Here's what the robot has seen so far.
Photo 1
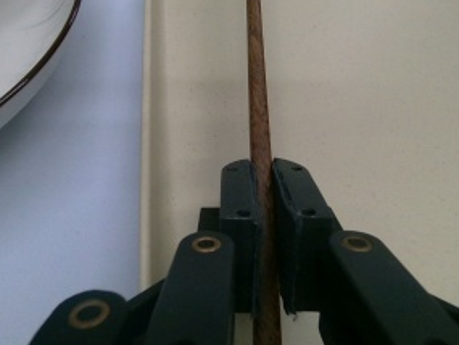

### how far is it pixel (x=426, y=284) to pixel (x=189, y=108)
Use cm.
10.0 centimeters

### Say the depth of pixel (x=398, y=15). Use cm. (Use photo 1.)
18.4 centimeters

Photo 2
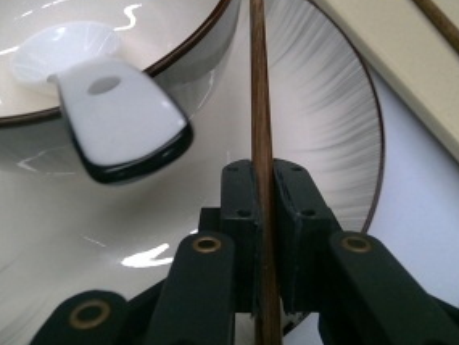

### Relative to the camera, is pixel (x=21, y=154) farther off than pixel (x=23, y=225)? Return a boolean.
False

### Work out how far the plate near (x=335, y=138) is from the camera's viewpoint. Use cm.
13.7 centimeters

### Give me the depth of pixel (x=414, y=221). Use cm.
13.8 centimeters

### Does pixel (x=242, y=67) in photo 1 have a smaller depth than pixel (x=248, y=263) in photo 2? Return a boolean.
False

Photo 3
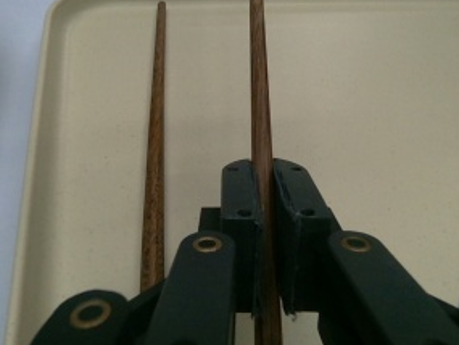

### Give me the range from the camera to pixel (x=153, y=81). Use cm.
17.0 centimeters

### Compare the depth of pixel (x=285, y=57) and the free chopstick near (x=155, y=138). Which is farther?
Pixel (x=285, y=57)

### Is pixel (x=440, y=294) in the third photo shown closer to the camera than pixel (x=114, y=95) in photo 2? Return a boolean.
False

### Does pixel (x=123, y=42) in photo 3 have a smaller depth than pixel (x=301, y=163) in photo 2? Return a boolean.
False

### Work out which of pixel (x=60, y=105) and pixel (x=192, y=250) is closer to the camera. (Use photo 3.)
Pixel (x=192, y=250)

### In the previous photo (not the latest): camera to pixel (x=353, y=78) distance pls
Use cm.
13.6 centimeters

